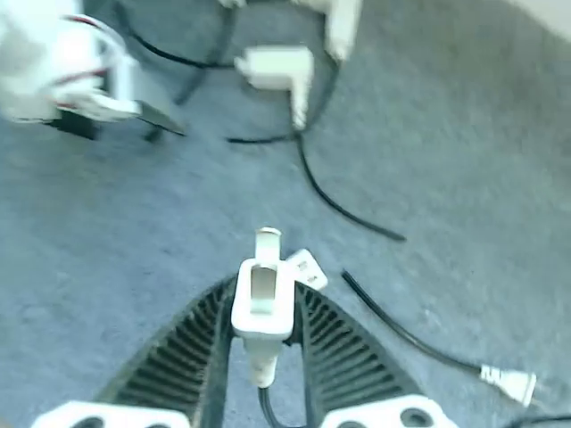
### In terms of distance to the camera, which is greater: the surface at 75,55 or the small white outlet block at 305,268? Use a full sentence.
Seen from the camera, of the surface at 75,55 and the small white outlet block at 305,268 the further one is the small white outlet block at 305,268.

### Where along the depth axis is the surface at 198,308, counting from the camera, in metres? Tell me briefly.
The depth of the surface at 198,308 is 0.107 metres.

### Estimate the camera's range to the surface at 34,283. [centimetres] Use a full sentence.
The surface at 34,283 appears at a camera distance of 29.1 centimetres.

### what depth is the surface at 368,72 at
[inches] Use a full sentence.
The surface at 368,72 has a depth from the camera of 13.0 inches.

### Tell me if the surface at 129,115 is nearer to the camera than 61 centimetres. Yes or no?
Yes

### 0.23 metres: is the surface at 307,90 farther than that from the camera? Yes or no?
Yes

